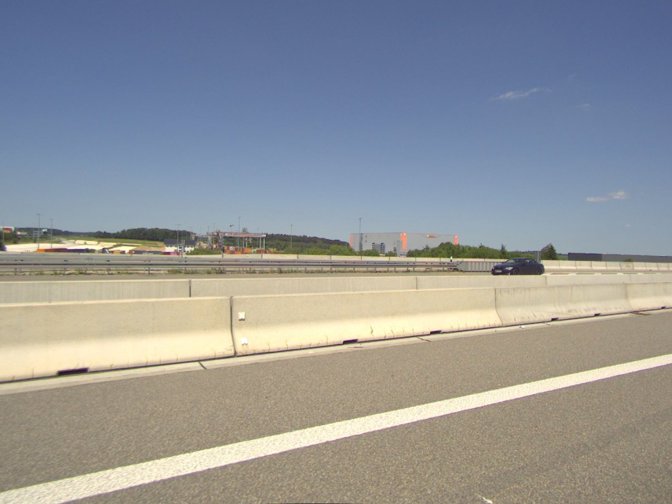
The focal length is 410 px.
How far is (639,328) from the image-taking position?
9026mm

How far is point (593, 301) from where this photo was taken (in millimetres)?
11640

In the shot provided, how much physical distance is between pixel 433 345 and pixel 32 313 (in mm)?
5653

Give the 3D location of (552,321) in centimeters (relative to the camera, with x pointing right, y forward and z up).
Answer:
(503, 986, -156)

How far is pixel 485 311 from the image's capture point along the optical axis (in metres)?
9.02

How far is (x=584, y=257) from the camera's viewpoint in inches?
2386

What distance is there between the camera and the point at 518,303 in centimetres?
981

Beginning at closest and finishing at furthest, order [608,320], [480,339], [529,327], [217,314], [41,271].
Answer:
[217,314] < [480,339] < [529,327] < [608,320] < [41,271]

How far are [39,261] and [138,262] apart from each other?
4.48 metres

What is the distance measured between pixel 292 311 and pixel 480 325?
4.33 metres

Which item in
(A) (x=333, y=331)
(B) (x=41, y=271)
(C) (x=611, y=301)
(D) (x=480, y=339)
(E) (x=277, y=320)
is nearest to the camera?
(E) (x=277, y=320)

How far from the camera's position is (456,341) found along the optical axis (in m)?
7.14

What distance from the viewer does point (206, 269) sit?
79.5ft

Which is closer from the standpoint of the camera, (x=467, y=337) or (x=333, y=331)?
(x=333, y=331)

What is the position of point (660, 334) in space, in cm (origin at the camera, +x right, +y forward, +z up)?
(642, 852, -158)

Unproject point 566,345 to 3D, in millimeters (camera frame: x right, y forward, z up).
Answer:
(3868, 7146, -1515)

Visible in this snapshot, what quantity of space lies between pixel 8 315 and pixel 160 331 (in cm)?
167

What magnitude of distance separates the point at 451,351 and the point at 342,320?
1809mm

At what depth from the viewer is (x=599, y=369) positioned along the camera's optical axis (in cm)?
574

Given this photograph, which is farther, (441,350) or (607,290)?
(607,290)

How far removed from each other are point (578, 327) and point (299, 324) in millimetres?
6214

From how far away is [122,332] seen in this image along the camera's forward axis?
5168mm

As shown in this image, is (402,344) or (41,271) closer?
(402,344)
